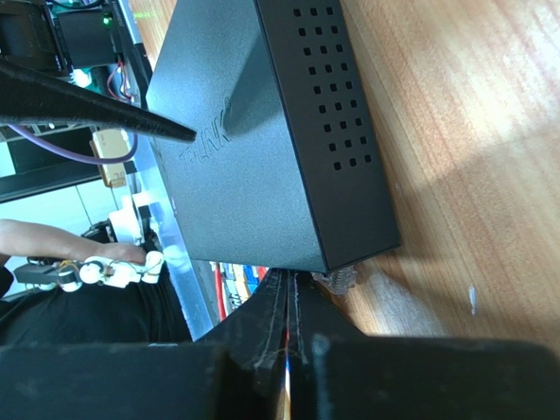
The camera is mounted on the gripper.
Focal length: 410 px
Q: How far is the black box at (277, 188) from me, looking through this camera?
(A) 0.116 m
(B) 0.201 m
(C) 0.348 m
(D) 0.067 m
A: (A) 0.116 m
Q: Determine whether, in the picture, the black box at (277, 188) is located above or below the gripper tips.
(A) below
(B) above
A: (B) above
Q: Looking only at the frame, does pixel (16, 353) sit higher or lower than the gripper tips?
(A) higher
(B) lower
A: (B) lower
